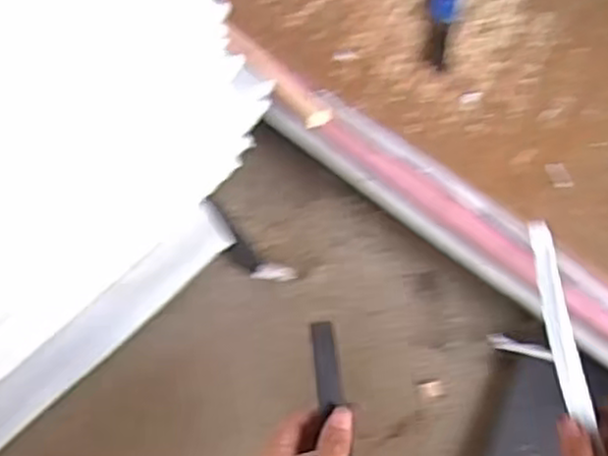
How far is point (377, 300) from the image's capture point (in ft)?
1.845

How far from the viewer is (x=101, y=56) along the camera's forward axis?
18.53 inches

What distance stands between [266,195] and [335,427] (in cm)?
25.3

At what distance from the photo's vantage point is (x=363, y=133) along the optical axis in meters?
0.540

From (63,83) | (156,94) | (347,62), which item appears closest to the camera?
(63,83)

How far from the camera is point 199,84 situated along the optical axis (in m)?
0.527

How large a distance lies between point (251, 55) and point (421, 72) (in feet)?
0.413

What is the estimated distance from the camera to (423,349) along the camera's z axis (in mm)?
535

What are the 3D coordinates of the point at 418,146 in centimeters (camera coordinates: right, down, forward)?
(8.2, -5.7, 52.7)

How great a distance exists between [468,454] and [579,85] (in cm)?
27.8

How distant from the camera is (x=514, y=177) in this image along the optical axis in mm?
511

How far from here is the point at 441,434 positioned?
0.503 metres

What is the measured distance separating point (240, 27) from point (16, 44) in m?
0.192

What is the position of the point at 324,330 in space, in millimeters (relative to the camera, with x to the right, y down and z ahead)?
(13, 60, 433)

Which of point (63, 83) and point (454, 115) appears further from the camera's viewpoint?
point (454, 115)

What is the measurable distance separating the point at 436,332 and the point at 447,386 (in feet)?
0.139

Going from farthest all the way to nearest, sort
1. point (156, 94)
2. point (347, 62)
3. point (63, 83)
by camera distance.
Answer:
point (347, 62)
point (156, 94)
point (63, 83)

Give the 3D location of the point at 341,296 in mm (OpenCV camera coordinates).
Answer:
(29, 52, 567)

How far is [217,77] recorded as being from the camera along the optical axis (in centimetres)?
53.1

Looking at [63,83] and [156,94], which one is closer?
[63,83]

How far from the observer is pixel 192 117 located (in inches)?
21.22

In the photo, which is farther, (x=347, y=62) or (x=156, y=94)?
(x=347, y=62)

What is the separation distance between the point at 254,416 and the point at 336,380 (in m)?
0.118
